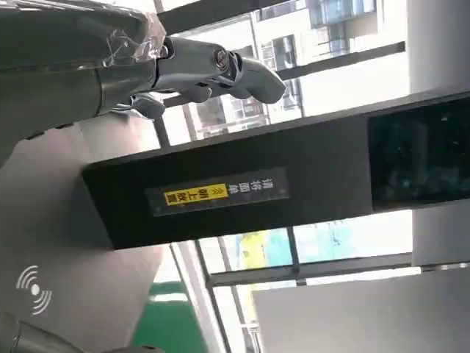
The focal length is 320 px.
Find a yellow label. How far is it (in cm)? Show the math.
Pixel: (206, 193)
Endpoints: (165, 199), (226, 189)
Apparent size = sqrt((226 - 165)**2 + (199 - 189)**2) = 62 px
True size ~ 9.6 cm
Distance = focal length * true size / apparent size = 320 * 9.6 / 62 = 49.5 cm
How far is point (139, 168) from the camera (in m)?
0.47
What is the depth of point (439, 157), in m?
0.39
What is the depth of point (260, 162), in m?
0.43
